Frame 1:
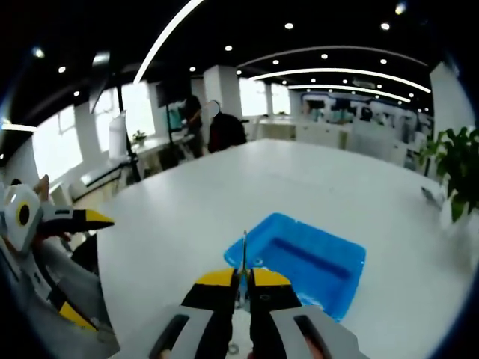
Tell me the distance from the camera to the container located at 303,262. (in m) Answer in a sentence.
Relative to the camera, the container located at 303,262 sits at a depth of 0.22 m.
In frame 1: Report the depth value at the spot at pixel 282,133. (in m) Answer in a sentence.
Seen from the camera, the spot at pixel 282,133 lies at a depth of 3.28 m.
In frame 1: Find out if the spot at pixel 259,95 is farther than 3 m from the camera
yes
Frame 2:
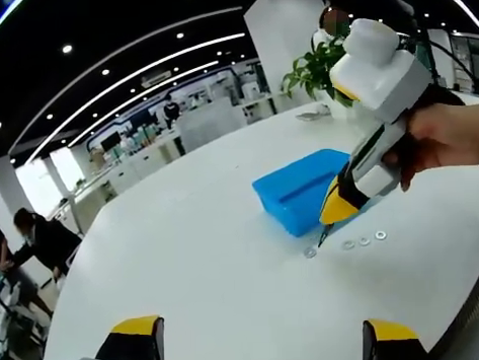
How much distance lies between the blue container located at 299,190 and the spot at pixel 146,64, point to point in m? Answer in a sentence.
Measured in 3D, the distance from the blue container located at 299,190 to the spot at pixel 146,64 is 4.65 m.
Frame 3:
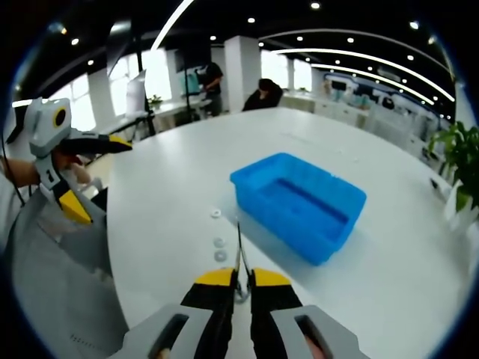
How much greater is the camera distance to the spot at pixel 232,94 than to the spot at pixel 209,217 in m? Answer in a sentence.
Measured from the camera, the spot at pixel 232,94 sits behind the spot at pixel 209,217 by 3.33 m.
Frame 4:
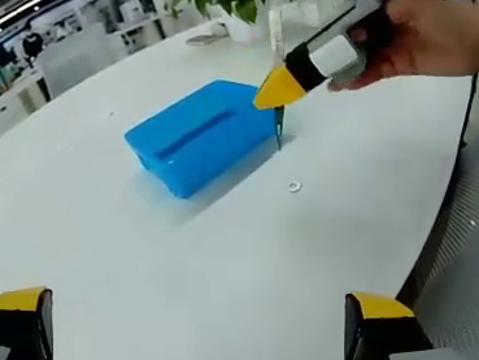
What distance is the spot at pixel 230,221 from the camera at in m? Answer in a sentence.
Measured from the camera, the spot at pixel 230,221 is 0.26 m away.
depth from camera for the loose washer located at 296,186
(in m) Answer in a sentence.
The loose washer located at 296,186 sits 0.28 m from the camera.
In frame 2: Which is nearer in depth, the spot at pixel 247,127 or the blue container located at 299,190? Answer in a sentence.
Between the spot at pixel 247,127 and the blue container located at 299,190, the one closer to the camera is the blue container located at 299,190.
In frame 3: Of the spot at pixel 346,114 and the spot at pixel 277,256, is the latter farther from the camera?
no
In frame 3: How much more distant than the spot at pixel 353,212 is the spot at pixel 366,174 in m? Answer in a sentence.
The additional distance from the camera to the spot at pixel 366,174, beyond the spot at pixel 353,212, is 0.12 m.
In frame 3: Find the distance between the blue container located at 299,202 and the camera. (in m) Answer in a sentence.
The z-distance from the camera to the blue container located at 299,202 is 0.24 m.
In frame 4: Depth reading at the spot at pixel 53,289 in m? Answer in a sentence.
The distance between the lens and the spot at pixel 53,289 is 0.23 m.
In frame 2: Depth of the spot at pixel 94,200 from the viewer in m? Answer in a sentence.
The spot at pixel 94,200 appears at a camera distance of 2.86 m.
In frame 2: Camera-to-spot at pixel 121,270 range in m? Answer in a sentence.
The camera is separated from the spot at pixel 121,270 by 0.39 m.
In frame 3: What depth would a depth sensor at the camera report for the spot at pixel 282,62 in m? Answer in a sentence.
The camera sees the spot at pixel 282,62 at a depth of 3.92 m.
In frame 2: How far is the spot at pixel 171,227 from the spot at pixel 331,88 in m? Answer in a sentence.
The spot at pixel 171,227 and the spot at pixel 331,88 are 0.64 m apart.
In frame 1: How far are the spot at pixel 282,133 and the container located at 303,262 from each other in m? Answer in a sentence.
Taking depth into account, the spot at pixel 282,133 and the container located at 303,262 are 3.46 m apart.
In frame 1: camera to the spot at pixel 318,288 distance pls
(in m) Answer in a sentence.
The depth of the spot at pixel 318,288 is 0.18 m.
